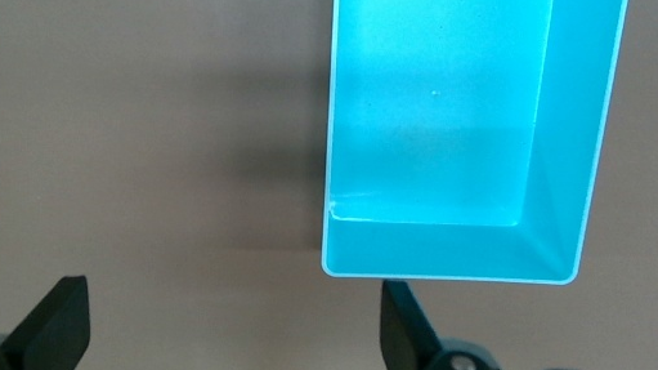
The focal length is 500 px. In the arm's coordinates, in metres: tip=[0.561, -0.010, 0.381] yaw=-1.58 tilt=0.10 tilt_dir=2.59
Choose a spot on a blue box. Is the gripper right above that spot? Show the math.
Blue box: at (477, 32)
Going straight down, the gripper lands at: (277, 95)
Error right in the image ≈ 0.207 m
Error up in the image ≈ 0.064 m
Image right, in the arm's axes = (cos(yaw), sin(yaw)) = (cos(-1.58), sin(-1.58)) = (-0.009, -1.000)
Image up, in the arm's axes = (-sin(yaw), cos(yaw)) = (1.000, -0.009)
Move = error right × image right + error up × image up = 0.207 × (-0.009, -1.000) + 0.064 × (1.000, -0.009) = (0.062, -0.208) m
Goal = tip + move = (0.561, -0.010) + (0.062, -0.208) = (0.623, -0.218) m
Distance to move = √(0.062² + (-0.208)²) = 0.217 m
Lined up (within 0.02 m)? 0.217 ≥ 0.02, so no
